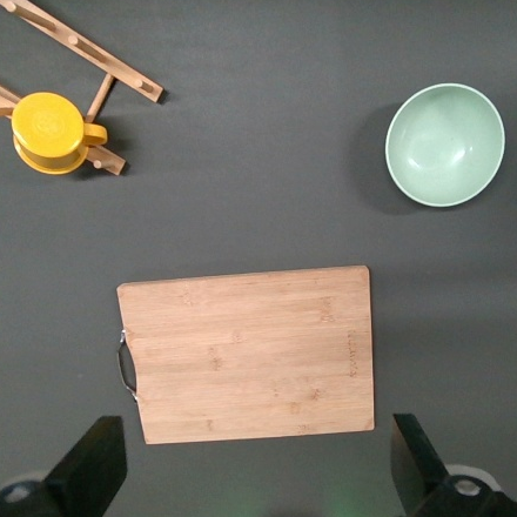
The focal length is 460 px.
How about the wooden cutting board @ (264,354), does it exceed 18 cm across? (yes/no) yes
